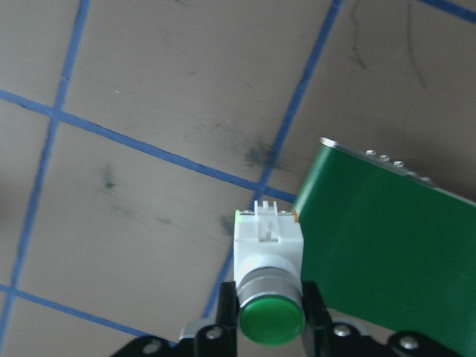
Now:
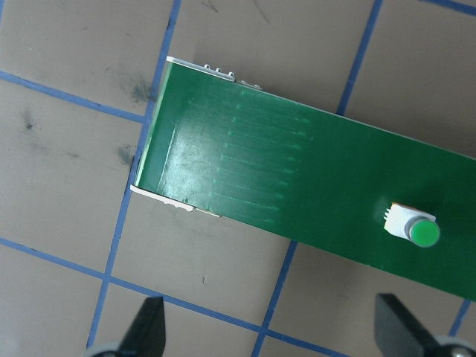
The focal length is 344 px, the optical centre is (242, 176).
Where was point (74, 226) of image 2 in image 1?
[160, 298]
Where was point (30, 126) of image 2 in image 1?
[110, 184]
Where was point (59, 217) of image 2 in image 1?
[142, 288]
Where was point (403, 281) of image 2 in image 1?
out of view
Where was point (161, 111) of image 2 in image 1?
[311, 203]
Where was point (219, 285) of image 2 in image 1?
out of view
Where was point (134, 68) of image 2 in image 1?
[251, 126]
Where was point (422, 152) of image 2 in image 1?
out of view
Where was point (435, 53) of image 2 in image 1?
out of view
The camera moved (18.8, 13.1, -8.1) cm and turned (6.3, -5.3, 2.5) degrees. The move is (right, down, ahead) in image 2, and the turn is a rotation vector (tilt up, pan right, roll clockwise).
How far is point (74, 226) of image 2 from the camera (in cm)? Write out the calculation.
In image 1: (160, 298)
Lens distortion: small
Without the rotation = (160, 298) rotated by (-6.3, 5.3, -2.5) degrees = (196, 343)
Shift in x = 196 - 74 = 122 px
Pixels from centre = 196 - 242 = -46 px
Depth = (focal length * move right - pixels from centre * move ahead) / shift = (344 * 18.8 - (-46) * (-8.1)) / 122 = (6467.2 - 372.6) / 122 = 6094.6 / 122 = 50.0 cm
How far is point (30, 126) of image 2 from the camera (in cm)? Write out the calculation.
In image 1: (110, 184)
Lens distortion: small
Without the rotation = (110, 184) rotated by (-6.3, 5.3, -2.5) degrees = (146, 226)
Shift in x = 146 - 30 = 116 px
Pixels from centre = 146 - 242 = -96 px
Depth = (focal length * move right - pixels from centre * move ahead) / shift = (344 * 18.8 - (-96) * (-8.1)) / 116 = (6467.2 - 777.6) / 116 = 5689.6 / 116 = 49.0 cm
